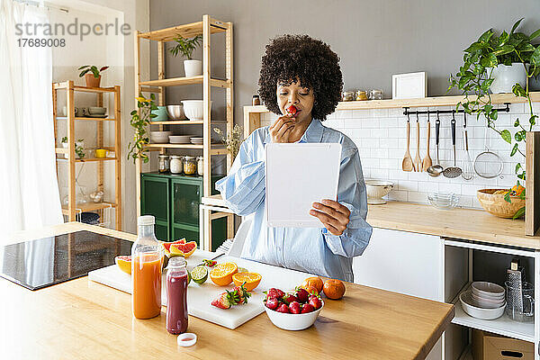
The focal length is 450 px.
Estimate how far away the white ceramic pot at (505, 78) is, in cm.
274.0
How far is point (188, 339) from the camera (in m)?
1.169
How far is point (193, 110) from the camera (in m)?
4.168
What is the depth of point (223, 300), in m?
1.328
